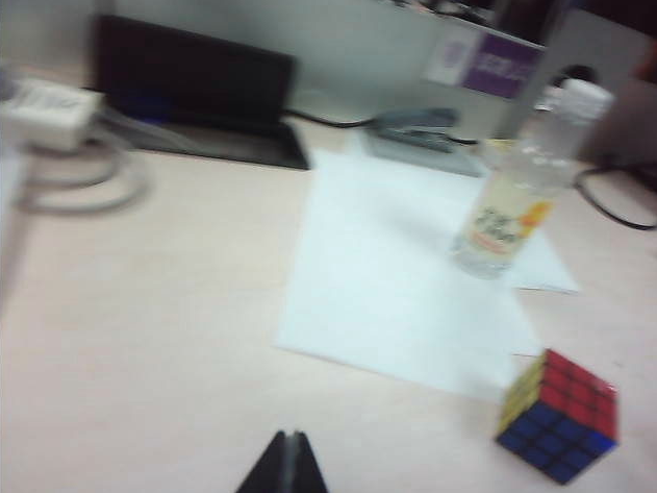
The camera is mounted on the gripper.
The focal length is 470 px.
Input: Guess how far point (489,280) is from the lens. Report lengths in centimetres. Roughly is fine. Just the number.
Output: 50
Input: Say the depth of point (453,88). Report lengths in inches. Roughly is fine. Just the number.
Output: 28
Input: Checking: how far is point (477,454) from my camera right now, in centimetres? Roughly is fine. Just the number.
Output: 33
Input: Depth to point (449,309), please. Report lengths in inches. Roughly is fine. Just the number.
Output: 18
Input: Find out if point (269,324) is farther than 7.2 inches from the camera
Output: Yes.
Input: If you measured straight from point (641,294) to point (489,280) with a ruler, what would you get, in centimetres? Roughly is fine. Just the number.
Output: 23
